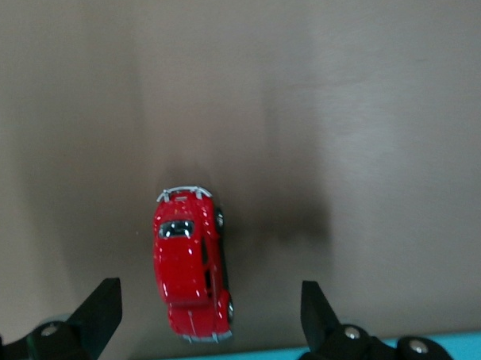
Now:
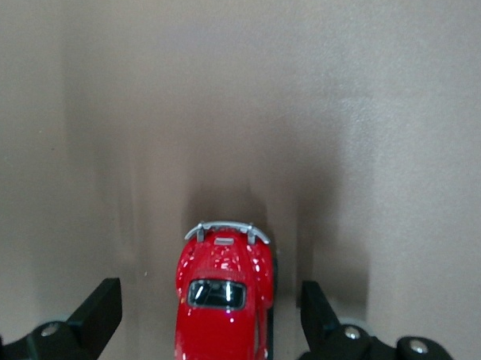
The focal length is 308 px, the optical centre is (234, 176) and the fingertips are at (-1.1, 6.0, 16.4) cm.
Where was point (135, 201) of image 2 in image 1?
[125, 179]
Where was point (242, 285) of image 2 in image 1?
[192, 222]
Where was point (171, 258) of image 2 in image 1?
[152, 219]
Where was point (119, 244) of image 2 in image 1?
[116, 214]
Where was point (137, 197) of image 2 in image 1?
[127, 177]
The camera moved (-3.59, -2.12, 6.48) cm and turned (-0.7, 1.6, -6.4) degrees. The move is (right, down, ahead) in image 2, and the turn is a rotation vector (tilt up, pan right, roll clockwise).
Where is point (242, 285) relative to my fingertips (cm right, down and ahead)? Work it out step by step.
Same point in image 1: (192, 222)
Lens distortion: small
Without the rotation = (192, 222) rotated by (0.7, -1.6, 6.4) degrees = (179, 213)
Disparity in y = 213 − 285 = -72 px
Pixels from centre = 213 − 176 = 37 px
Depth = (focal length × move down − pixels from centre × move ahead) / disparity = (308 × (-2.12) − 37 × 6.48) / (-72) = (-652.96 − 239.76) / (-72) = -892.72 / (-72) = 12.4 cm
Right of the camera = (x − centre x) × depth / focal length = (242 − 234) × 12.4 / 308 = 0.3 cm
Down from the camera = (y − centre y) × depth / focal length = (285 − 176) × 12.4 / 308 = 4.4 cm
From the fingertips = (right, down, depth) − fingertips = (0.3, 4.4, 12.4) − (-1.1, 6.0, 16.4) = (1.4, -1.6, -4.0) cm
Between the fingers? no
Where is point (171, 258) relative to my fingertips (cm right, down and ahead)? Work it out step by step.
Same point in image 1: (152, 219)
Lens distortion: small
Without the rotation = (152, 219) rotated by (0.7, -1.6, 6.4) degrees = (139, 206)
Disparity in y = 206 − 258 = -52 px
Pixels from centre = 206 − 176 = 30 px
Depth = (focal length × move down − pixels from centre × move ahead) / disparity = (308 × (-2.12) − 30 × 6.48) / (-52) = (-652.96 − 194.4) / (-52) = -847.36 / (-52) = 16.3 cm
Right of the camera = (x − centre x) × depth / focal length = (171 − 234) × 16.3 / 308 = -3.3 cm
Down from the camera = (y − centre y) × depth / focal length = (258 − 176) × 16.3 / 308 = 4.3 cm
From the fingertips = (right, down, depth) − fingertips = (-3.3, 4.3, 16.3) − (-1.1, 6.0, 16.4) = (-2.2, -1.7, -0.1) cm
Between the fingers? maybe
